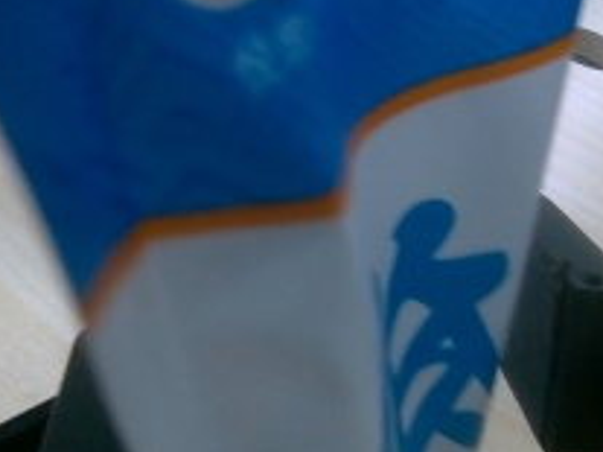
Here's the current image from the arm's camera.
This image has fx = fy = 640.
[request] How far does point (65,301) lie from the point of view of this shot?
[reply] 197 millimeters
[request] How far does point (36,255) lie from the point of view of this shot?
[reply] 207 millimeters
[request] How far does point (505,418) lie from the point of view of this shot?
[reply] 192 millimeters
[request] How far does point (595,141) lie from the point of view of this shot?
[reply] 300 millimeters
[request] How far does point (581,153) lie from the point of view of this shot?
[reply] 291 millimeters
